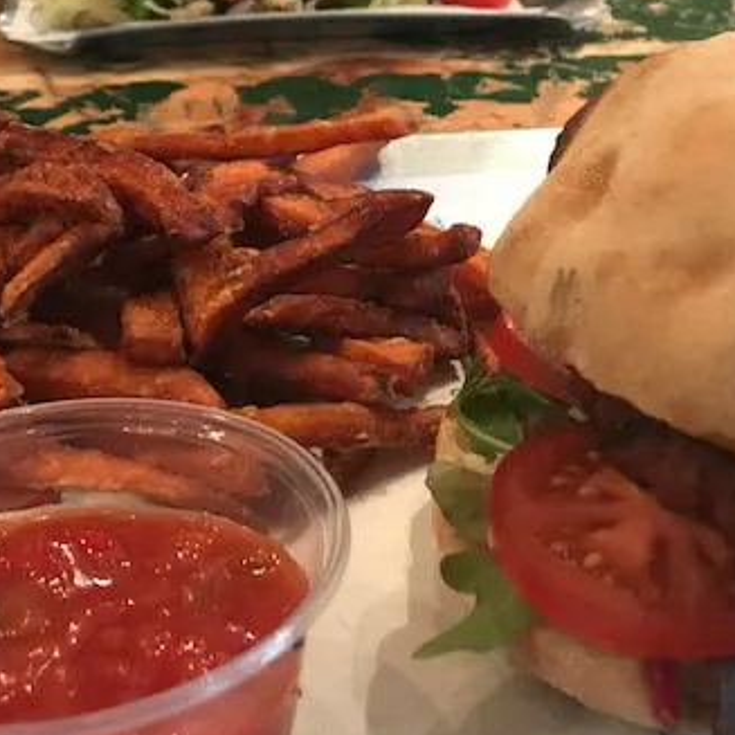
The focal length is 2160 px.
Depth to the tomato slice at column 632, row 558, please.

Roughly 34.2 cm.

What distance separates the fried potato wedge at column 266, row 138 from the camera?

Roughly 47.2 cm.

